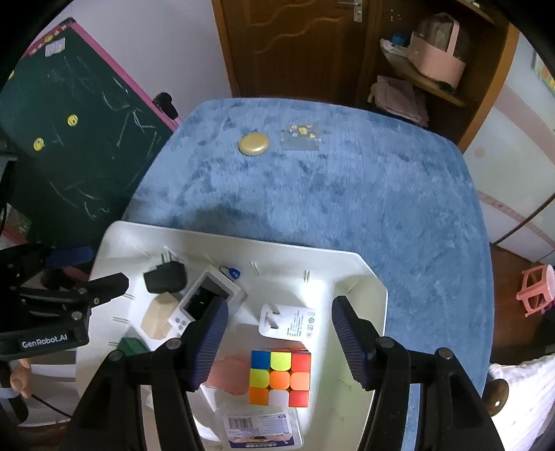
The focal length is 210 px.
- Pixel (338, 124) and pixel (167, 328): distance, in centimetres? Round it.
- 44 centimetres
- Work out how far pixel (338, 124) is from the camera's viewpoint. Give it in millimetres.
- 356 millimetres
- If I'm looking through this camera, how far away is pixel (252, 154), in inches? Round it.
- 13 inches
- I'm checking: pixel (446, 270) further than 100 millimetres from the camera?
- yes
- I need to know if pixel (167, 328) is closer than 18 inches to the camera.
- yes
